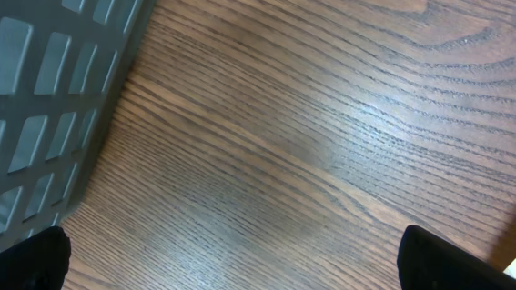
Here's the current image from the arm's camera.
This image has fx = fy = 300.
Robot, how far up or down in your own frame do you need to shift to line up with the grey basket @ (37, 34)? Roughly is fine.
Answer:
Move 6 centimetres up.
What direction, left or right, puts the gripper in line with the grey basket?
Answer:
I'd say left.
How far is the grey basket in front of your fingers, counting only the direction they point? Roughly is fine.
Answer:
That'd be 6 centimetres.
